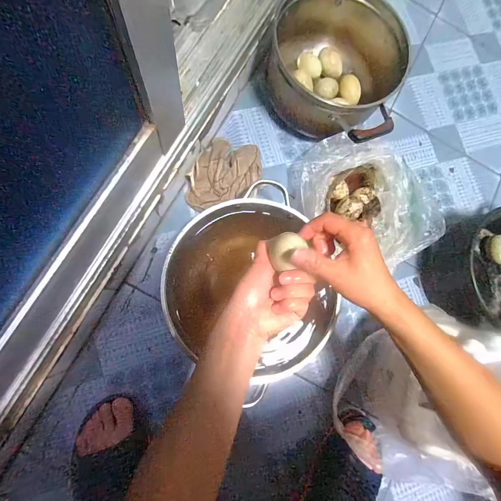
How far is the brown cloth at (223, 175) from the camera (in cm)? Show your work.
Endpoints: (186, 175), (262, 175)
Real span ~ 14.7 cm
Span in pixels = 262 - 186 = 76 px
Focal length ~ 290 px
Distance = focal length * real span / span in pixels = 290 * 14.7 / 76 = 56.1 cm
